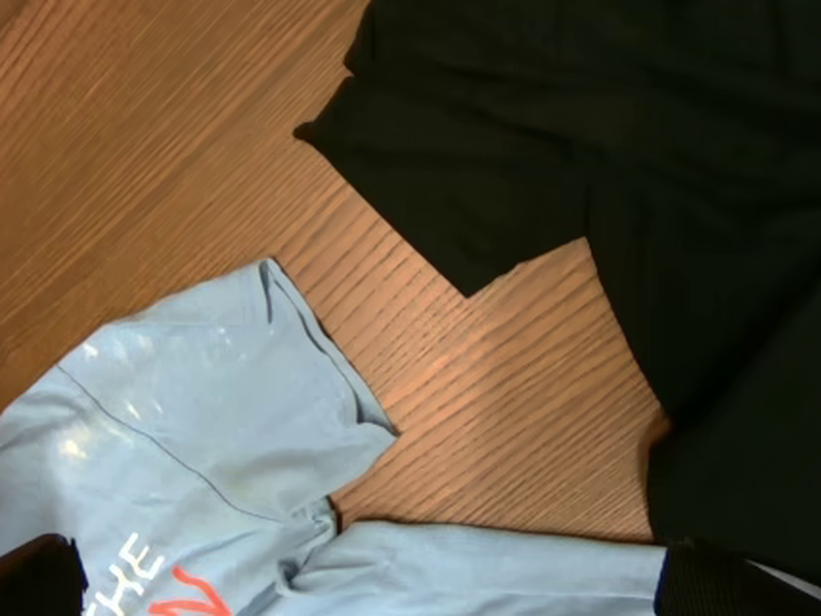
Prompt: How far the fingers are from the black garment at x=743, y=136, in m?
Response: about 0.336 metres

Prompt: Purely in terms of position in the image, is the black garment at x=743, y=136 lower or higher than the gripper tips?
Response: higher

